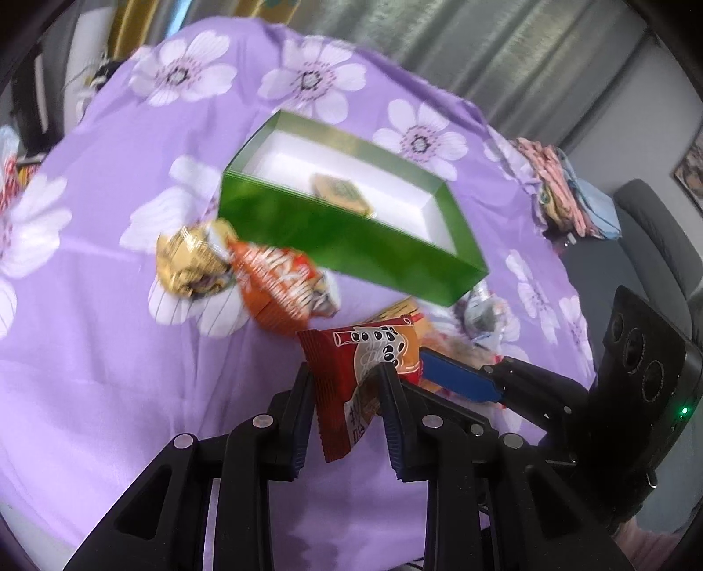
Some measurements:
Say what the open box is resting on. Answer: a floral cloth
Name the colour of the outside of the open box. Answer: The outside of the open box is green.
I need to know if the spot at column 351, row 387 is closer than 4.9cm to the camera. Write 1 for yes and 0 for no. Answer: 0
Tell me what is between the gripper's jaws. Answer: A small red snack packet is between the gripper's jaws.
